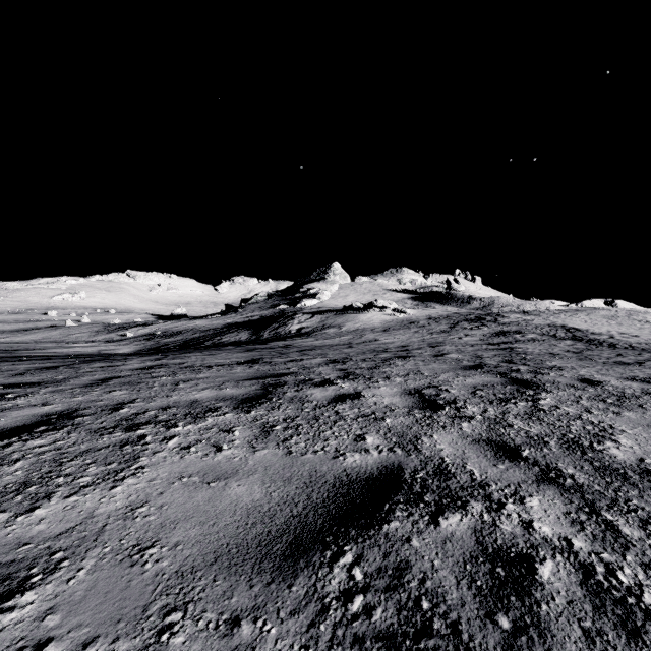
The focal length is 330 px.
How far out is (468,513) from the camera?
1.72 m

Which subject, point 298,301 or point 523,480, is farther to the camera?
point 298,301

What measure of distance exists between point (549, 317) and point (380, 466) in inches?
1307

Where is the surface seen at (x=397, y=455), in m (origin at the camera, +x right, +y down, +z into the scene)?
(0.54, 0.97, 2.44)

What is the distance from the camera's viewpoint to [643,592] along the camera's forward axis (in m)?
1.23

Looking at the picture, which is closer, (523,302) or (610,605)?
(610,605)

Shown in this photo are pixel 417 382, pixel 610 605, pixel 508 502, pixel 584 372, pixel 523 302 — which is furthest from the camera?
pixel 523 302

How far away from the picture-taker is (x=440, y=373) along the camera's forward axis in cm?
597

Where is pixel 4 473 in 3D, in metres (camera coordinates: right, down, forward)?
(-2.06, 0.95, 2.09)

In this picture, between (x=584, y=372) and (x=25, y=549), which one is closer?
(x=25, y=549)

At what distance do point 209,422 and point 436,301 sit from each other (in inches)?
2459

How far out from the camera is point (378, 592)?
1.22 meters

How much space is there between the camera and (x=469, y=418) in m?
3.34

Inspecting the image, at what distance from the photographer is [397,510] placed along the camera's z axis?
5.72ft

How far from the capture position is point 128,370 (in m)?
6.50

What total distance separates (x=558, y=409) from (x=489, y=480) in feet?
7.44

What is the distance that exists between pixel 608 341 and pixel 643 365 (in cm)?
978

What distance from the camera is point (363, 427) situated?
9.98 ft

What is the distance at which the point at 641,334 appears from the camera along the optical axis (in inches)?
763

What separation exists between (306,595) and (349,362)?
260 inches

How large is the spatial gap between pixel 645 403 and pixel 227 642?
509 centimetres

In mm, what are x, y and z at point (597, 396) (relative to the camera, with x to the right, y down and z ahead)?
(3592, 933, 4297)

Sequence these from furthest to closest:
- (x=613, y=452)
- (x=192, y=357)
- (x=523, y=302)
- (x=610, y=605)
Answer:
(x=523, y=302), (x=192, y=357), (x=613, y=452), (x=610, y=605)
